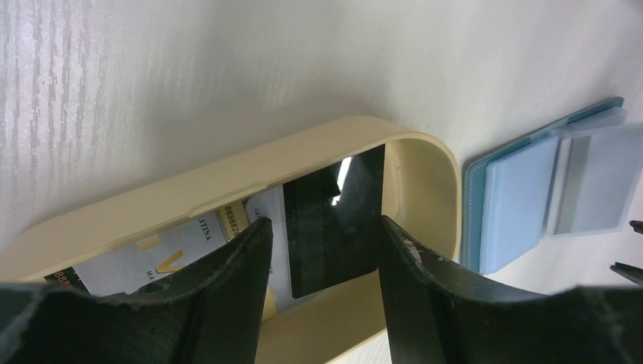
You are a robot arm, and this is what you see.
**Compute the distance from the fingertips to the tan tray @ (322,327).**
5.7 cm.

